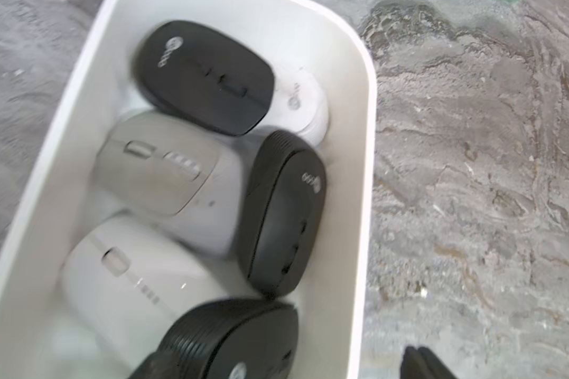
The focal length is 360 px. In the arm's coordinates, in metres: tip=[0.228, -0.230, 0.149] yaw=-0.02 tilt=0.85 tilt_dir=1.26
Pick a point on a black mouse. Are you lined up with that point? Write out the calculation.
Black mouse: at (246, 362)
Where the gripper would land if lowered vertically: (238, 333)
Offset right in the image: about 0.006 m
Offset up in the image: about -0.013 m
Image right, in the arm's axes = (cos(yaw), sin(yaw)) = (cos(-0.02), sin(-0.02)) = (1.000, -0.020)
Image up, in the arm's axes = (-sin(yaw), cos(yaw)) = (0.020, 1.000)
Move = offset right * image right + offset up * image up = 0.006 * (1.000, -0.020) + (-0.013) * (0.020, 1.000) = (0.006, -0.013) m
New position = tip + move = (0.228, -0.230) + (0.006, -0.013) = (0.234, -0.243) m
Distance to move = sqrt(0.006^2 + (-0.013)^2) = 0.014 m
Lined up (within 0.02 m)? 0.014 < 0.02, so yes
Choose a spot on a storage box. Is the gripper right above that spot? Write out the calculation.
Storage box: at (364, 165)
Where the gripper would land if lowered vertically: (238, 333)
Offset right in the image: about 0.070 m
Offset up in the image: about 0.082 m
Image right, in the arm's axes = (cos(yaw), sin(yaw)) = (cos(-0.02), sin(-0.02)) = (1.000, -0.020)
Image up, in the arm's axes = (-sin(yaw), cos(yaw)) = (0.020, 1.000)
Move = offset right * image right + offset up * image up = 0.070 * (1.000, -0.020) + 0.082 * (0.020, 1.000) = (0.072, 0.081) m
New position = tip + move = (0.228, -0.230) + (0.072, 0.081) = (0.300, -0.149) m
Distance to move = sqrt(0.072^2 + 0.081^2) = 0.108 m
Lined up (within 0.02 m)? 0.108 >= 0.02, so no
